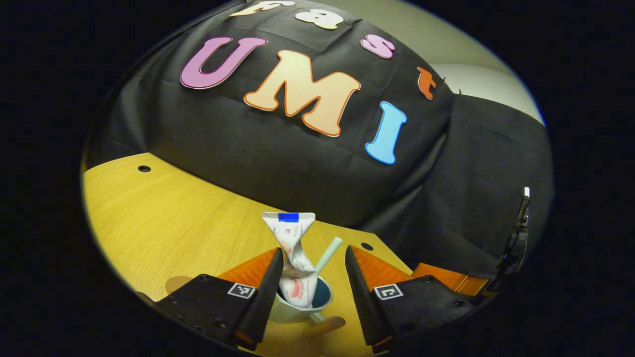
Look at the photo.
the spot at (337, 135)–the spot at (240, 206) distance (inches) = 16
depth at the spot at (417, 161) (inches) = 24
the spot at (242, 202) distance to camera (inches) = 18
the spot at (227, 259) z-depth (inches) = 9
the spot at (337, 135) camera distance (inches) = 21
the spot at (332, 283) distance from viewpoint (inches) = 10
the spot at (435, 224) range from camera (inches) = 22
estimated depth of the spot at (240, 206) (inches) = 17
